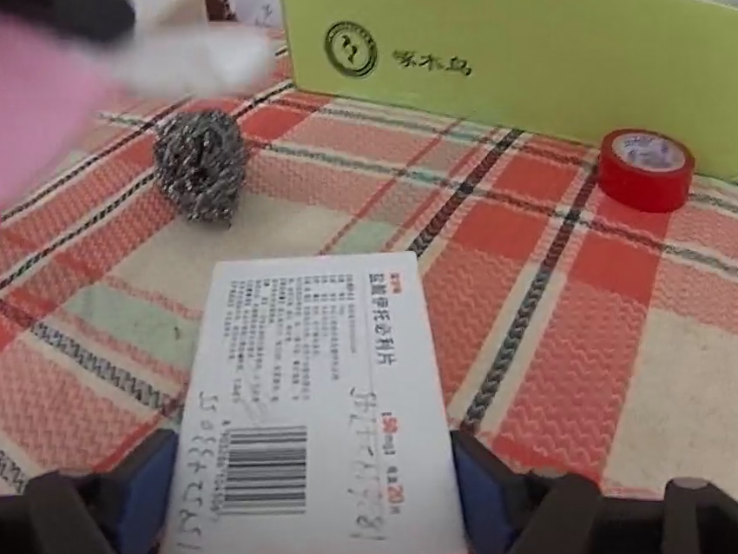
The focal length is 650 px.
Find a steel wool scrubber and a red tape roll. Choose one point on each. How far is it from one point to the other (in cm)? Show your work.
Steel wool scrubber: at (200, 166), depth ≈ 26.9 cm
Red tape roll: at (646, 168), depth ≈ 25.5 cm
Gap across the image ≈ 19.5 cm
Depth gap = 26.9 - 25.5 = 1.4 cm
Distance = sqrt(gap across the image^2 + depth gap^2) = sqrt(19.5^2 + 1.4^2) = 19.6 cm
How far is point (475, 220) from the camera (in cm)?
26.3
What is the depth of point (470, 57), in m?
0.32
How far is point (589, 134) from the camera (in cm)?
30.3
